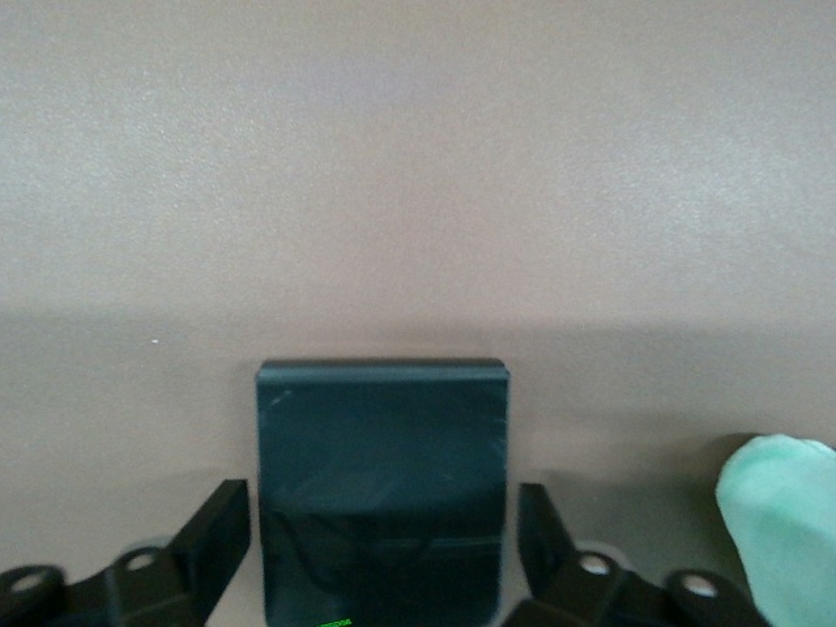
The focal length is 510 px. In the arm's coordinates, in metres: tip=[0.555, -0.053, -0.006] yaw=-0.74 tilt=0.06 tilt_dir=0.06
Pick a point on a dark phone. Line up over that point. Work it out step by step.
Dark phone: pixel (383, 446)
Going straight down, the gripper lands at: (387, 499)
Error right in the picture ≈ 0.000 m
Error up in the picture ≈ 0.027 m
Picture right, in the arm's axes = (cos(yaw), sin(yaw)) = (cos(-0.74), sin(-0.74)) = (0.738, -0.674)
Picture up, in the arm's axes = (-sin(yaw), cos(yaw)) = (0.674, 0.738)
Move = error right * picture right + error up * picture up = 0.000 * (0.738, -0.674) + 0.027 * (0.674, 0.738) = (0.018, 0.020) m
Target = tip + move = (0.555, -0.053) + (0.018, 0.020) = (0.573, -0.033) m
Distance to move = sqrt(0.018^2 + 0.020^2) = 0.027 m
Lined up to begin with (within 0.02 m)? 0.027 >= 0.02, so no
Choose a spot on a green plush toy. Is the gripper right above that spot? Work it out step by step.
Green plush toy: pixel (781, 524)
Going straight down, the gripper lands at: (387, 499)
Error right in the picture ≈ 0.110 m
Error up in the picture ≈ 0.003 m
Picture right, in the arm's axes = (cos(yaw), sin(yaw)) = (cos(-0.74), sin(-0.74)) = (0.738, -0.674)
Picture up, in the arm's axes = (-sin(yaw), cos(yaw)) = (0.674, 0.738)
Move = error right * picture right + error up * picture up = 0.110 * (0.738, -0.674) + 0.003 * (0.674, 0.738) = (0.083, -0.072) m
Target = tip + move = (0.555, -0.053) + (0.083, -0.072) = (0.638, -0.125) m
Distance to move = sqrt(0.083^2 + (-0.072)^2) = 0.110 m
Lined up (within 0.02 m)? 0.110 >= 0.02, so no
